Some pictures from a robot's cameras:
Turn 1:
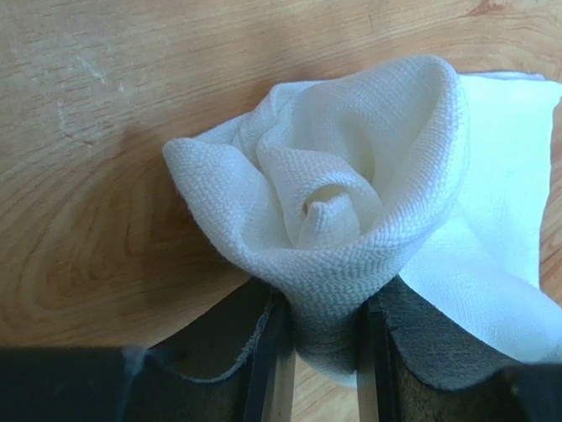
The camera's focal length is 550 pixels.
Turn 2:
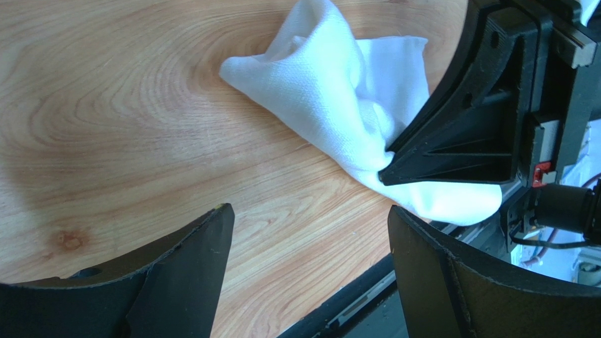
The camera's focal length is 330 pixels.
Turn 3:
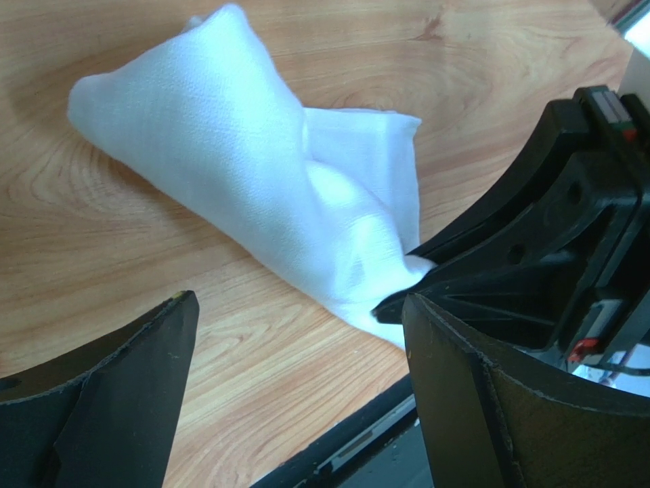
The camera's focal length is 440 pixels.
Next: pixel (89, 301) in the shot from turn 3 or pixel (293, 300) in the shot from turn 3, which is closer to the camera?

pixel (89, 301) in the shot from turn 3

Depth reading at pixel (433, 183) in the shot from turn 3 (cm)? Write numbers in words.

twenty-seven centimetres

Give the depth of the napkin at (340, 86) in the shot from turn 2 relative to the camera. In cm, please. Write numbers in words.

seventeen centimetres

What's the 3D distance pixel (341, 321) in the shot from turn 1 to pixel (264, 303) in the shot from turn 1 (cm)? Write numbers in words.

two centimetres

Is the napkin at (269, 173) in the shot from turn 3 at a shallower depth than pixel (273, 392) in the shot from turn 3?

yes

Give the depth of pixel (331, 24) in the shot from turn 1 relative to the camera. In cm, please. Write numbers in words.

fifteen centimetres

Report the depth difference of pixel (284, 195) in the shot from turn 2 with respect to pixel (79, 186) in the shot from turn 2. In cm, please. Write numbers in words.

six centimetres

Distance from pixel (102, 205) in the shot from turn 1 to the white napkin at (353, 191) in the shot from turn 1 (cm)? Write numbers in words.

five centimetres

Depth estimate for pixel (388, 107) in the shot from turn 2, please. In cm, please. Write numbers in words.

twenty-five centimetres

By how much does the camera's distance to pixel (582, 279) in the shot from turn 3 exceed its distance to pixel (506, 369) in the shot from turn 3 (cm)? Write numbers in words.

eight centimetres

